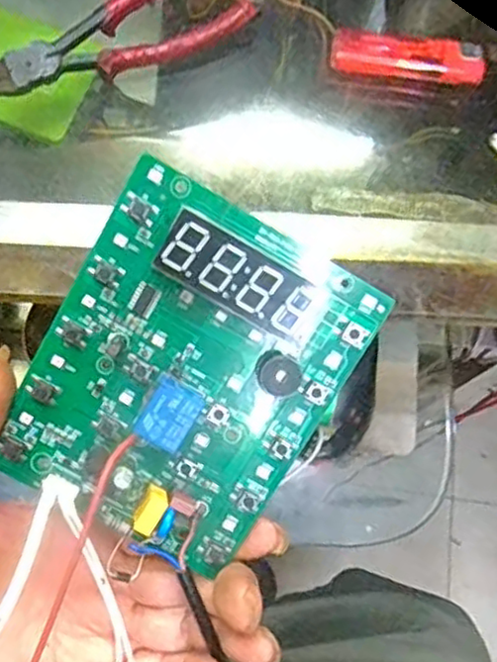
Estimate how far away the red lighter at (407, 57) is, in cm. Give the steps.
Opposite edges: (329, 50), (486, 66)
Physical size ≈ 8.4 cm
Size in the image = √((486 − 329)² + (66 − 50)²) = 158 px
Focal length ≈ 660 px
Distance from the camera = focal length × physical size / size in the image = 660 × 8.4 / 158 = 35.1 cm
